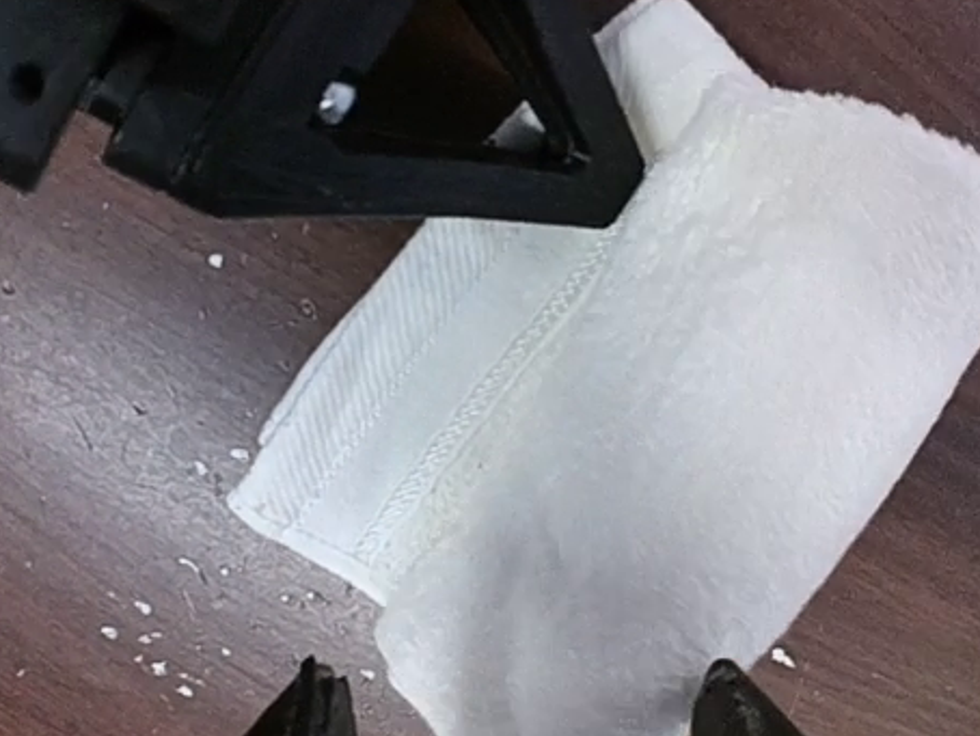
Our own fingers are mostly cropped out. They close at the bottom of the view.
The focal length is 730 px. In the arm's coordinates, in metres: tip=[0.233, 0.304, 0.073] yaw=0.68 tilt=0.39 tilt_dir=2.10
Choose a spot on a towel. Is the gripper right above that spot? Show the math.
Towel: pixel (592, 454)
Going straight down, the gripper lands at: (514, 643)
Offset right in the image: about 0.013 m
Offset up in the image: about 0.031 m
Image right, in the arm's axes = (cos(yaw), sin(yaw)) = (cos(0.68), sin(0.68)) = (0.778, 0.629)
Image up, in the arm's axes = (-sin(yaw), cos(yaw)) = (-0.629, 0.778)
Move = offset right * image right + offset up * image up = 0.013 * (0.778, 0.629) + 0.031 * (-0.629, 0.778) = (-0.009, 0.032) m
Target = tip + move = (0.233, 0.304) + (-0.009, 0.032) = (0.224, 0.336) m
Length of the move = sqrt((-0.009)^2 + 0.032^2) = 0.033 m
Lined up (within 0.02 m)? 0.033 >= 0.02, so no
